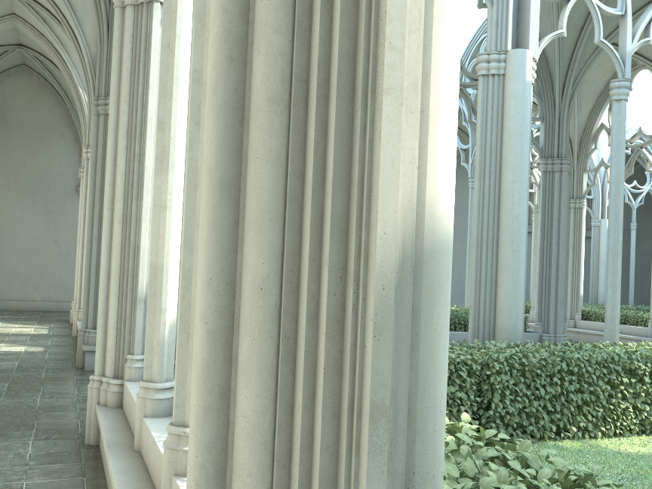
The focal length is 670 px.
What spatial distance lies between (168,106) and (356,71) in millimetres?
3212

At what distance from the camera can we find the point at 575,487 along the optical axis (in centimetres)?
218

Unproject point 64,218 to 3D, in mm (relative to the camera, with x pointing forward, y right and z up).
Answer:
(21876, -8457, 839)

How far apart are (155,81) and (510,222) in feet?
12.6

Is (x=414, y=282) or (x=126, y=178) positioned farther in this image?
(x=126, y=178)

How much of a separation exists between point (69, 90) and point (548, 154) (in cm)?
1504

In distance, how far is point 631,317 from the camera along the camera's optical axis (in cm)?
1766

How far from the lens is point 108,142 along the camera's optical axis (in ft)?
19.4

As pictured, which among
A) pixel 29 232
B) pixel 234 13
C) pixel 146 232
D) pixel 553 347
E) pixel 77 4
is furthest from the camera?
pixel 29 232

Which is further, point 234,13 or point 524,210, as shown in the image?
point 524,210

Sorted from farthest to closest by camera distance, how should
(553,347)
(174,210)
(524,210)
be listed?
1. (524,210)
2. (553,347)
3. (174,210)

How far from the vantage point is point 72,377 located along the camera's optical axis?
9.15 metres

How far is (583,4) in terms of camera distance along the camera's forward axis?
496 inches

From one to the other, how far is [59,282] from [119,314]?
17.4 metres

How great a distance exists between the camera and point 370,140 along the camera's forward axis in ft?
4.64

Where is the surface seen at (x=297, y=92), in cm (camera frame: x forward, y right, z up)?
(152, -6, 34)

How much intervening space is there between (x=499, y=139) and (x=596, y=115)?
1311 cm

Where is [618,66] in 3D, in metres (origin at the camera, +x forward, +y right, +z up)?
(8.00, 3.51, 2.14)

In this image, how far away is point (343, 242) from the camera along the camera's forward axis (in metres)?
1.44

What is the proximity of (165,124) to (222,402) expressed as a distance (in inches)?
126

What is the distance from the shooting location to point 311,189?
1.47 metres

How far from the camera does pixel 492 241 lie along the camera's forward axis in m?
7.23

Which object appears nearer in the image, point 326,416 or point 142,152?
point 326,416
